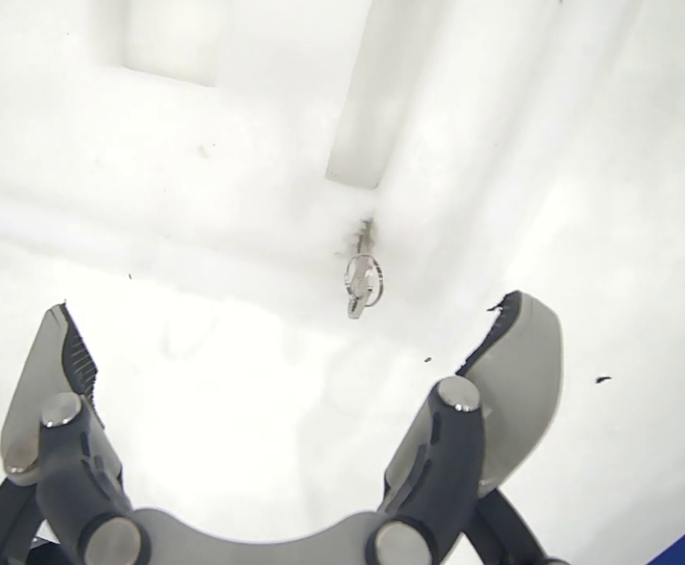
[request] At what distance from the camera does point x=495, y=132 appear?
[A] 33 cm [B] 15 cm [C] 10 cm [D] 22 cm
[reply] B
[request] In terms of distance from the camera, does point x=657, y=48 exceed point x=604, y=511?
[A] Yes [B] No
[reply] B
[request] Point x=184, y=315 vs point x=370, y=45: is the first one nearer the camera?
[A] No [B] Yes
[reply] A
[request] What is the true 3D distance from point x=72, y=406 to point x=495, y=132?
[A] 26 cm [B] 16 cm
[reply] B
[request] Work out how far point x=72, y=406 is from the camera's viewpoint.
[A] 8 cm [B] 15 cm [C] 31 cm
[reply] A
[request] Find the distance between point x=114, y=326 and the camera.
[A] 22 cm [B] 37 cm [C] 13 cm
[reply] A
